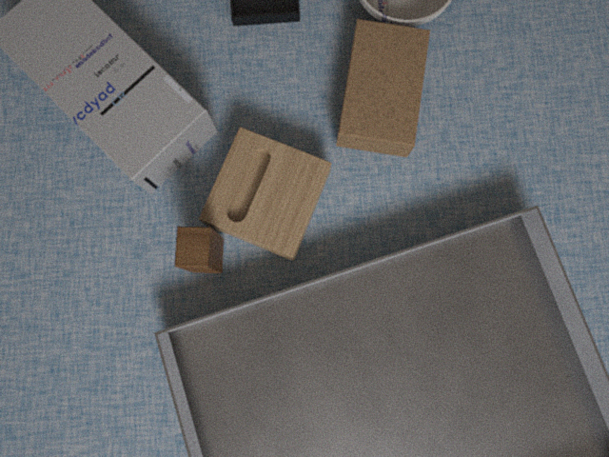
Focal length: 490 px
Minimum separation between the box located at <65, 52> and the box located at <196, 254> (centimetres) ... 5
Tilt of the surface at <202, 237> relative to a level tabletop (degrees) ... 0
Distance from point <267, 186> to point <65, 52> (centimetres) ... 18
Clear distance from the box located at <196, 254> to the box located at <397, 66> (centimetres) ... 12
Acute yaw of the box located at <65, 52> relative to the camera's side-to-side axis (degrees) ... 44
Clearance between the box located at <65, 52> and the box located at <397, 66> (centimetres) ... 10
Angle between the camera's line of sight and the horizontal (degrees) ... 81
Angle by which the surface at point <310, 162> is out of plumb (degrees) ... 90
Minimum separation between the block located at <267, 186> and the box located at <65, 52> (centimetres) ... 2
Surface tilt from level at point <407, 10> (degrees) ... 0
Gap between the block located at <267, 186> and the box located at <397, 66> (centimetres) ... 2
